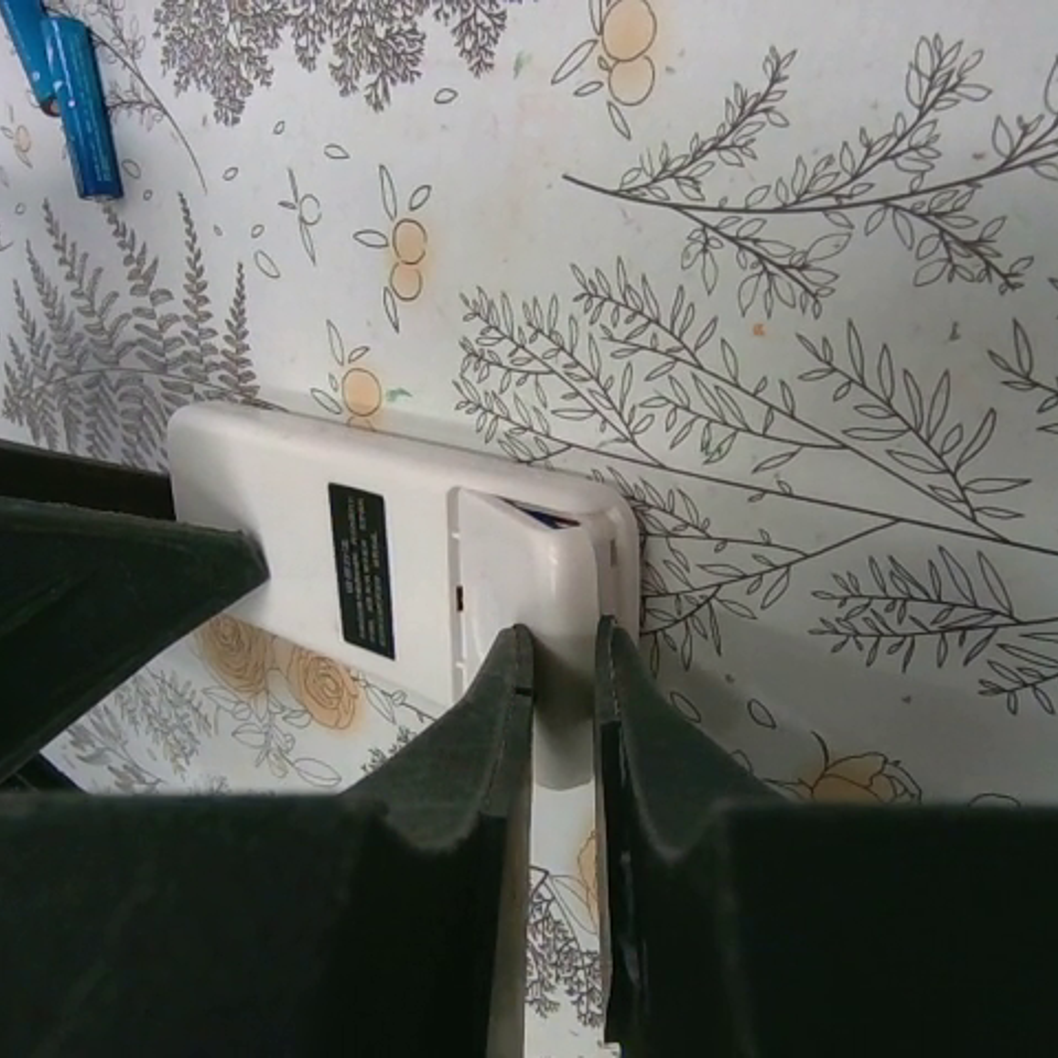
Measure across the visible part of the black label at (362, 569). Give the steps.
Actual size: about 3.5 cm
Endpoints: (356, 490), (368, 648)
Size in the image = sqrt((368 - 356)^2 + (648 - 490)^2) = 158 px
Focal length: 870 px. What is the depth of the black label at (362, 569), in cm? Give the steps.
Depth = focal length * actual size / size in the image = 870 * 3.5 / 158 = 19.3 cm
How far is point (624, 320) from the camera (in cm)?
15.2
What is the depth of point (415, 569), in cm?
17.1
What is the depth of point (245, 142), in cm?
19.8
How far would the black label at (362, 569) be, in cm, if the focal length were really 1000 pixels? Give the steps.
Depth = focal length * actual size / size in the image = 1000 * 3.5 / 158 = 22.2 cm
